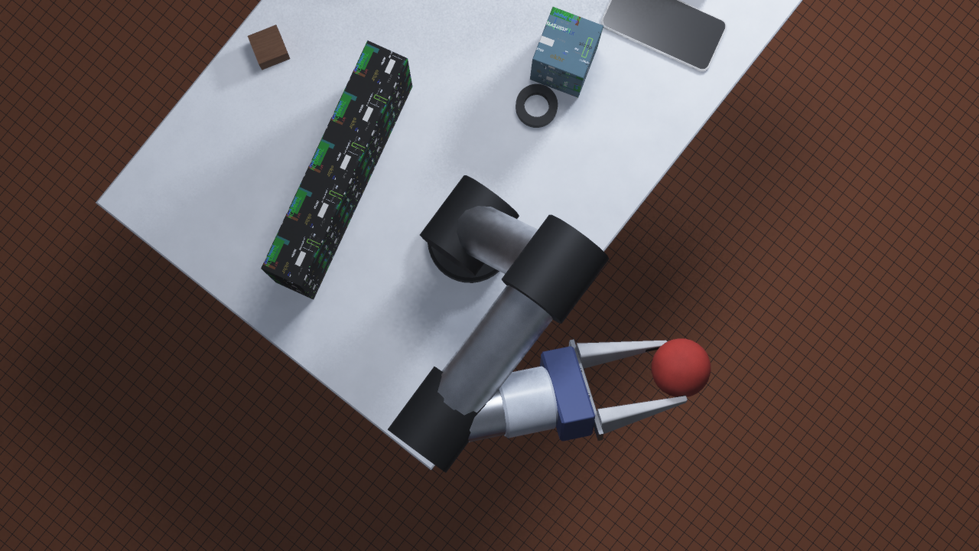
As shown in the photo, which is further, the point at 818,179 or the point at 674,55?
the point at 818,179

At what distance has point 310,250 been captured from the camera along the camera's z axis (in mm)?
2514

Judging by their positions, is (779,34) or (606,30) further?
(779,34)

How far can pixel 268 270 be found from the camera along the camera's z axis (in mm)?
2512

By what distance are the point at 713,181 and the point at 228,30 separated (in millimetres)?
825

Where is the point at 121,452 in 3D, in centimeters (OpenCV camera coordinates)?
(-58.8, 28.3, 336.1)

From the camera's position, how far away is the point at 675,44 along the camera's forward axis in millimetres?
2722

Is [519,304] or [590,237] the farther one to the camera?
[590,237]

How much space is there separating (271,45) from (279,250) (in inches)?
12.47

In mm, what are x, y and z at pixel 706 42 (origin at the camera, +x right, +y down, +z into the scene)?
(281, -301, 2722)

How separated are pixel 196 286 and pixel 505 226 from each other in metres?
1.09

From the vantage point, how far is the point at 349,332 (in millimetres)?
2693

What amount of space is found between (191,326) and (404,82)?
907 millimetres

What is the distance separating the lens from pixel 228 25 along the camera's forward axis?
134.89 inches

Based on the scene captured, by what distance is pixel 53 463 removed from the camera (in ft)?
11.02

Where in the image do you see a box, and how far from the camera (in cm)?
(339,171), 252.4 cm

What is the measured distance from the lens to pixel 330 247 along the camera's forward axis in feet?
8.61

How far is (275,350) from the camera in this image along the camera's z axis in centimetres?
337.7

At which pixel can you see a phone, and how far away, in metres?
(668, 29), 2.723 metres
